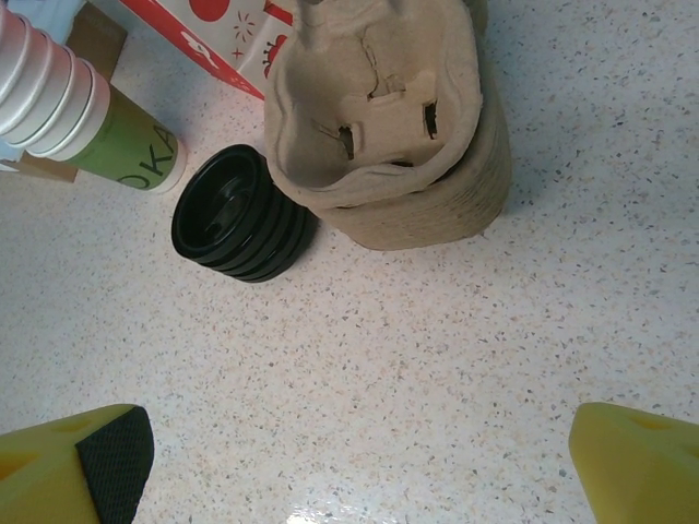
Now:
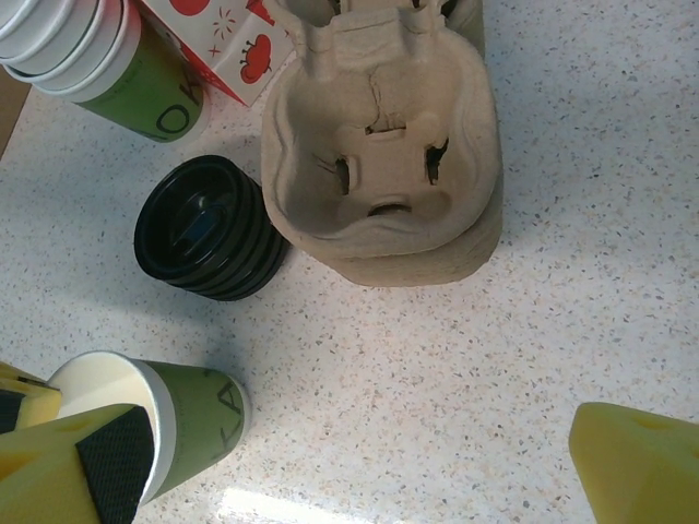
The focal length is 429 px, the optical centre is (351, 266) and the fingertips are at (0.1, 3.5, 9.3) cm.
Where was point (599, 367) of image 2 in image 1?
[635, 322]
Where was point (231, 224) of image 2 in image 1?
[251, 201]
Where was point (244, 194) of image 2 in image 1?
[262, 174]
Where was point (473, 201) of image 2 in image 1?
[458, 135]
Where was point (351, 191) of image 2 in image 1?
[355, 155]
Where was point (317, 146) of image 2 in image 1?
[318, 114]
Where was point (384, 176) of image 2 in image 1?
[386, 136]
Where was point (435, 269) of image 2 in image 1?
[436, 218]
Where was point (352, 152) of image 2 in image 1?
[355, 119]
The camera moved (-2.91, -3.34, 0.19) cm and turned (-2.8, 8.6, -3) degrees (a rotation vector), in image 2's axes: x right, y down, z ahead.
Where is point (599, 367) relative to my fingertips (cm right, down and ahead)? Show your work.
In image 1: (635, 322)
Lens distortion: small
Corrected for the turn = (635, 322) rotated by (2.8, -8.6, 3) degrees = (547, 309)
Parallax in y = 309 - 367 = -58 px
Pixels from centre = 309 - 266 = 43 px
Depth = (focal length * move down - pixels from centre * move ahead) / parallax = (429 * (-3.34) - 43 * 0.19) / (-58) = (-1432.86 - 8.17) / (-58) = -1441.03 / (-58) = 24.8 cm
Right of the camera: about 14.5 cm
Down from the camera: about 5.9 cm
From the fingertips = (right, down, depth) - fingertips = (14.5, 5.9, 24.8) - (0.1, 3.5, 9.3) = (14.4, 2.4, 15.5) cm
Is that point where the fingertips would close? no
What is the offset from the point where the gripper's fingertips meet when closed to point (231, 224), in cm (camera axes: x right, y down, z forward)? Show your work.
In image 1: (251, 201)
Lens distortion: small
Corrected for the turn = (251, 201) rotated by (2.8, -8.6, 3) degrees = (183, 168)
Parallax in y = 168 - 224 = -56 px
Pixels from centre = 168 - 266 = -98 px
Depth = (focal length * move down - pixels from centre * move ahead) / parallax = (429 * (-3.34) - (-98) * 0.19) / (-56) = (-1432.86 - (-18.62)) / (-56) = -1414.24 / (-56) = 25.3 cm
Right of the camera = (x - centre x) * depth / focal length = (231 - 351) * 25.3 / 429 = -7.1 cm
Down from the camera = (y - centre y) * depth / focal length = (224 - 266) * 25.3 / 429 = -2.5 cm
From the fingertips = (right, down, depth) - fingertips = (-7.1, -2.5, 25.3) - (0.1, 3.5, 9.3) = (-7.2, -6.0, 16.0) cm
Is that point where the fingertips would close? no
